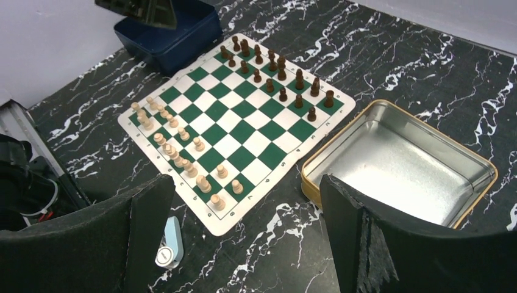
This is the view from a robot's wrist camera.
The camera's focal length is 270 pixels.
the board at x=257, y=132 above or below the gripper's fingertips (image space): above
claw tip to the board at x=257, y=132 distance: 32.0 centimetres
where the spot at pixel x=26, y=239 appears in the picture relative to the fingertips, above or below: below
